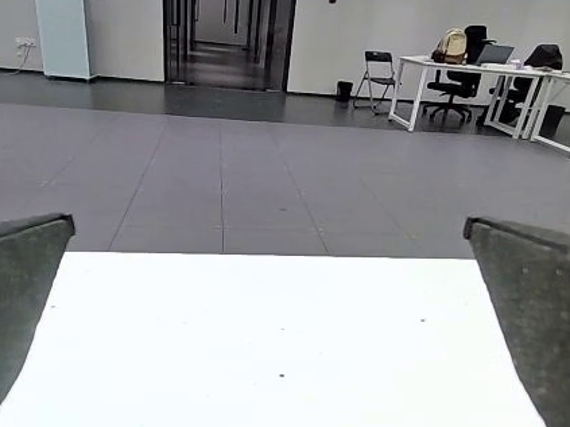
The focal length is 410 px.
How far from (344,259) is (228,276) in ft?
0.433

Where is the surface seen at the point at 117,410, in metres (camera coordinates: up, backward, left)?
(-0.123, -0.258, 0.105)

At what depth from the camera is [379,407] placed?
286 mm

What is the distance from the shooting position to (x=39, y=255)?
0.276ft

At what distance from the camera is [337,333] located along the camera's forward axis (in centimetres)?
34.7

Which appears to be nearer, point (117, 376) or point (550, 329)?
point (550, 329)

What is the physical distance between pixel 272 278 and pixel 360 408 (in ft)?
0.504

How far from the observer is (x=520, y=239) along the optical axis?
7.9cm

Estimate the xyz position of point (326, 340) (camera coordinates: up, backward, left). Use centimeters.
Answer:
(-10.3, -33.9, -3.4)

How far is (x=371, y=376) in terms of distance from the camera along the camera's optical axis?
1.014ft

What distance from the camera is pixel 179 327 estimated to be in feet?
1.081

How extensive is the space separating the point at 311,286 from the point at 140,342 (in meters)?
0.165

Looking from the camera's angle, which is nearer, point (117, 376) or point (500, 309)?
point (500, 309)

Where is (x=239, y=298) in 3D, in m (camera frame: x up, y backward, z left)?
(-0.077, -0.371, 0.042)

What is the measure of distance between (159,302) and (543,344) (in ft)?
1.065

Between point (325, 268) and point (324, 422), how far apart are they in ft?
0.590

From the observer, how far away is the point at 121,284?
14.55 inches

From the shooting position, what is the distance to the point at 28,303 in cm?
8.1

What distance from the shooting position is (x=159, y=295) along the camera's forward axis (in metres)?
0.362

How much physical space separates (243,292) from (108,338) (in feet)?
0.393
